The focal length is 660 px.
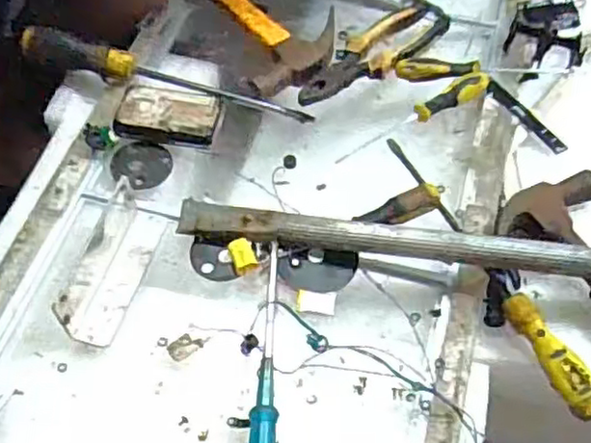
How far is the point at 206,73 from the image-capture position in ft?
2.327

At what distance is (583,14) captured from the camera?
2.492ft

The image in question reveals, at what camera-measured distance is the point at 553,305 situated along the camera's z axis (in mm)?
555

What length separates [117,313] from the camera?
534mm

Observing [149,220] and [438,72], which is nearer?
[149,220]

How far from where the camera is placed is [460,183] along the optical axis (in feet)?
2.065

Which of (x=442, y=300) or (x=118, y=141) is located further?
(x=118, y=141)

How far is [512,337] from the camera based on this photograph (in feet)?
1.765

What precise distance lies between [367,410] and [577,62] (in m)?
0.438

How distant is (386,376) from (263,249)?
0.498 feet

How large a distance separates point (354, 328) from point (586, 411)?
18.3cm

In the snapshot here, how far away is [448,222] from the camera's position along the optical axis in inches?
23.31

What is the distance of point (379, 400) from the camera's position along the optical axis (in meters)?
0.495

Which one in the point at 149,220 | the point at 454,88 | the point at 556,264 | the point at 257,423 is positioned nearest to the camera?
the point at 257,423

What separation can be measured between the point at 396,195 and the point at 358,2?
0.277 metres

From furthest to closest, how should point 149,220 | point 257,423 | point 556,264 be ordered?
1. point 149,220
2. point 556,264
3. point 257,423

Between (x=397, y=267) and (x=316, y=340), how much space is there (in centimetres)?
10.0

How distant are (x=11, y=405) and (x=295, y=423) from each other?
0.704 ft

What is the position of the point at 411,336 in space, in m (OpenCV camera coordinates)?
(0.093, 0.093, 0.524)

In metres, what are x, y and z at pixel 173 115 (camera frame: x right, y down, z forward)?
(-0.115, -0.098, 0.631)

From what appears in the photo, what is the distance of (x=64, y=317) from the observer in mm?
492

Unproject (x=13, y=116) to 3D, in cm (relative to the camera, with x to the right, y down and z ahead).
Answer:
(-40.6, -14.9, 96.4)
